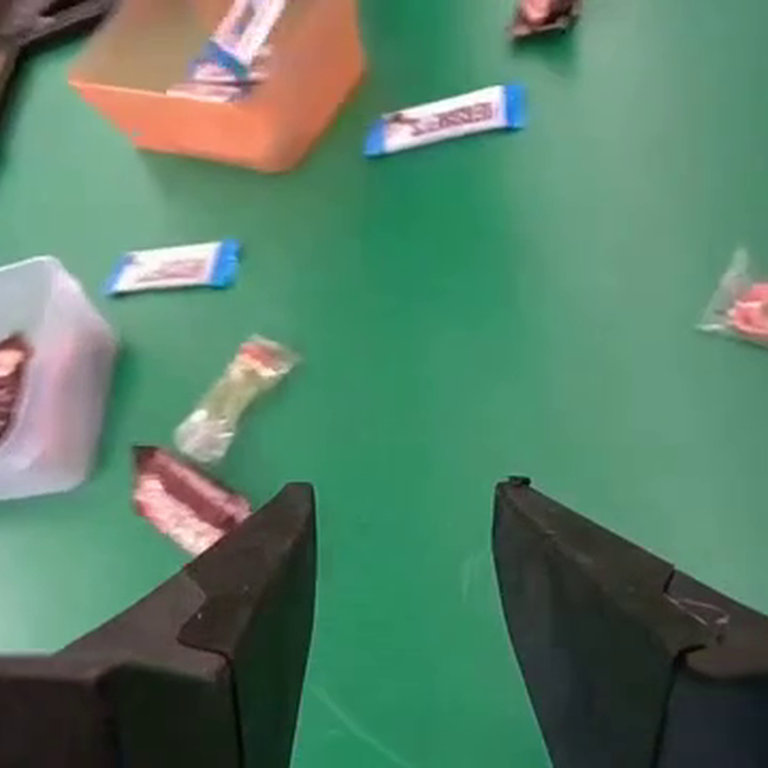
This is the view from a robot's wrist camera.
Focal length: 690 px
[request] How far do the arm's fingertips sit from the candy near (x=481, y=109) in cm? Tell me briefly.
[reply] Around 35 centimetres, I'd say.
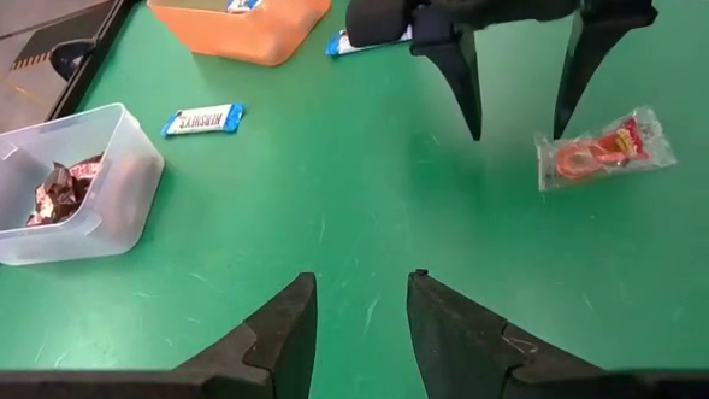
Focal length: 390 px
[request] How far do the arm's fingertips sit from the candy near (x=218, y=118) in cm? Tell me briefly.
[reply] Around 32 centimetres, I'd say.
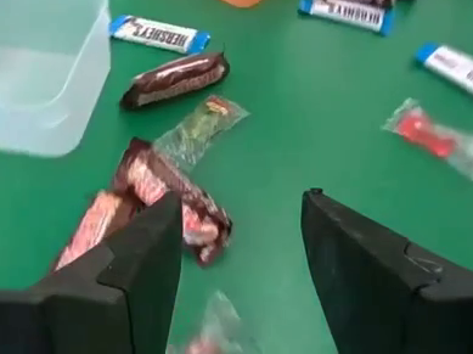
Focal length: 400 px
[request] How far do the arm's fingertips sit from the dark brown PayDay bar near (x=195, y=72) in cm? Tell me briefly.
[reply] Around 22 centimetres, I'd say.
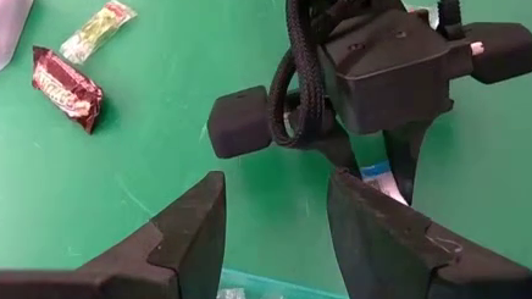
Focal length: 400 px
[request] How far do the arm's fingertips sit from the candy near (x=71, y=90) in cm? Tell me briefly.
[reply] Around 28 centimetres, I'd say.
